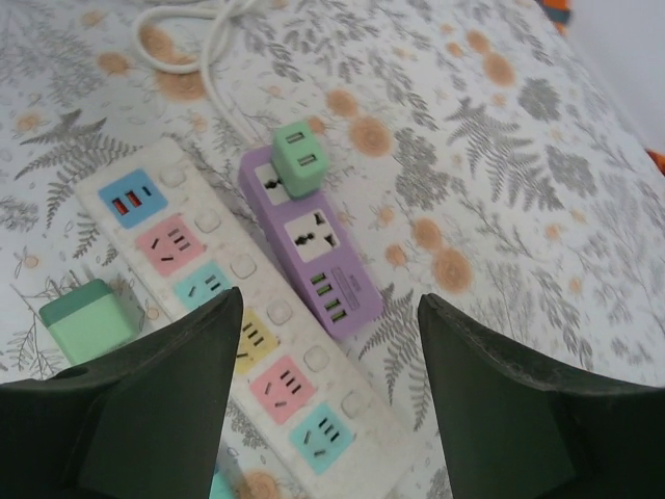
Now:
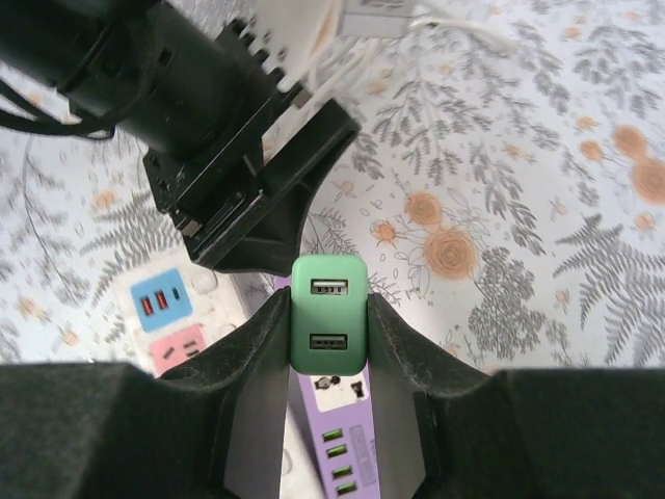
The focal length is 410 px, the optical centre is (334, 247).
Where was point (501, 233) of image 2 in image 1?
[404, 117]
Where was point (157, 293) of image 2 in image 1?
[127, 194]
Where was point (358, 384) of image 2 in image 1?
[330, 236]
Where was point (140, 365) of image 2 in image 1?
[128, 260]
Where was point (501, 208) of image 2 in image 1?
[400, 98]
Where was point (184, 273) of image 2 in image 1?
[150, 172]
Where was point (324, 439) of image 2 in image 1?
[312, 282]
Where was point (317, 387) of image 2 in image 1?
[298, 244]
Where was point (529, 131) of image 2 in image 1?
[408, 37]
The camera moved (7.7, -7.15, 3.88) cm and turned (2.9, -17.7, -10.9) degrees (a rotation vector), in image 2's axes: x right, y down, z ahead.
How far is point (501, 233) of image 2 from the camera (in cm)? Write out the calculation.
Match in image 1: (404, 117)
Lens distortion: small
Without the rotation = (404, 117) rotated by (-2.9, 17.7, 10.9) degrees = (569, 156)
Disparity in y = 156 − 233 = -77 px
Pixels from centre = 156 − 247 = -91 px
Depth = (focal length × move down − pixels from centre × move ahead) / disparity = (410 × (-7.15) − (-91) × 3.88) / (-77) = (-2931.5 − (-353.08)) / (-77) = -2578.42 / (-77) = 33.5 cm
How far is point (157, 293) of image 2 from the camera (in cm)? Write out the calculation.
Match in image 1: (127, 194)
Lens distortion: small
Without the rotation = (127, 194) rotated by (-2.9, 17.7, 10.9) degrees = (279, 196)
Disparity in x = 279 − 157 = 122 px
Pixels from centre = 279 − 334 = -55 px
Depth = (focal length × move right − pixels from centre × move ahead) / disparity = (410 × 7.7 − (-55) × 3.88) / 122 = (3157 − (-213.4)) / 122 = 3370.4 / 122 = 27.6 cm
